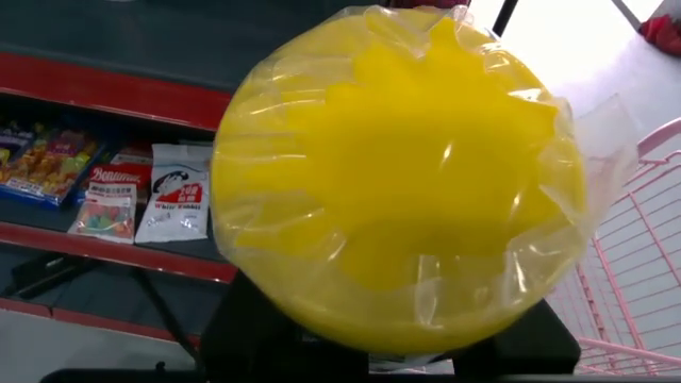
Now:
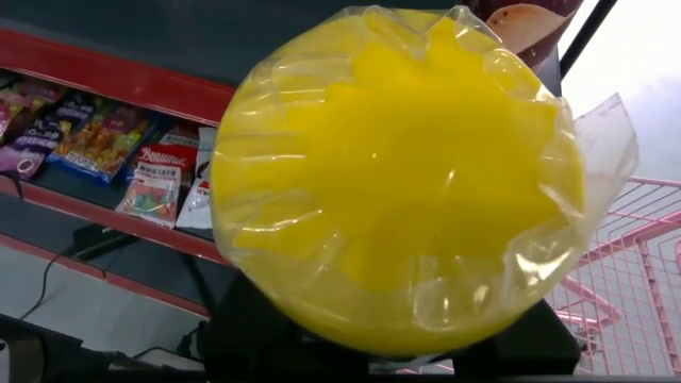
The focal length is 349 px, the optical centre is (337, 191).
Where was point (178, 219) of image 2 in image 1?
[136, 235]
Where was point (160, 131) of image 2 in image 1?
[109, 152]
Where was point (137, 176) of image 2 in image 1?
[89, 196]
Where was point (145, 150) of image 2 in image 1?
[96, 170]
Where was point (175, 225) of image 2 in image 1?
[133, 241]
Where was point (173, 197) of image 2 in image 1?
[130, 214]
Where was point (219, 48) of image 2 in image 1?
[178, 55]
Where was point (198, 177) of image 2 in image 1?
[155, 192]
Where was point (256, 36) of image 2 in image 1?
[211, 45]
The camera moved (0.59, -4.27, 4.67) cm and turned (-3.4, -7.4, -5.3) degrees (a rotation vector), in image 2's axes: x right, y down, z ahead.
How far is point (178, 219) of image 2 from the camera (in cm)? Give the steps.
Same point in image 1: (136, 235)
Lens distortion: small
Corrected for the turn = (136, 235) rotated by (3.4, 7.4, 5.3) degrees = (191, 197)
Parallax in y = 197 - 219 = -22 px
Pixels from centre = 197 - 191 = 6 px
Depth = (focal length * move down - pixels from centre * move ahead) / parallax = (349 * (-4.27) - 6 * 4.67) / (-22) = (-1490.23 - 28.02) / (-22) = -1518.25 / (-22) = 69.0 cm
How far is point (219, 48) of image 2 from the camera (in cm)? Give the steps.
Same point in image 1: (178, 55)
Lens distortion: small
Corrected for the turn = (178, 55) rotated by (3.4, 7.4, 5.3) degrees = (240, 26)
Parallax in y = 26 - 48 = -22 px
Pixels from centre = 26 - 191 = -165 px
Depth = (focal length * move down - pixels from centre * move ahead) / parallax = (349 * (-4.27) - (-165) * 4.67) / (-22) = (-1490.23 - (-770.55)) / (-22) = -719.68 / (-22) = 32.7 cm
